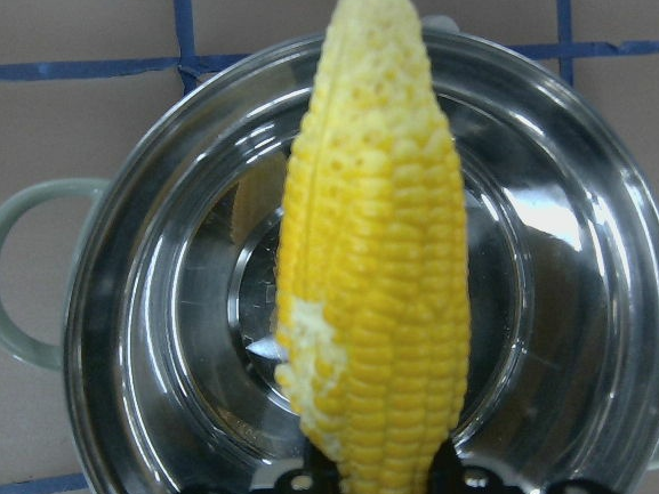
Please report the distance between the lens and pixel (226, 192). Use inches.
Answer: approx. 10.0 in
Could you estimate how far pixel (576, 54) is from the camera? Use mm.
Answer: approx. 344 mm
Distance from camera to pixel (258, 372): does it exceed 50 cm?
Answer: no
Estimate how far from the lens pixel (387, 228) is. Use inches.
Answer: approx. 4.0 in
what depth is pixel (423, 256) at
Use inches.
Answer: approx. 4.2 in
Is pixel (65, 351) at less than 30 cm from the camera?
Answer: yes
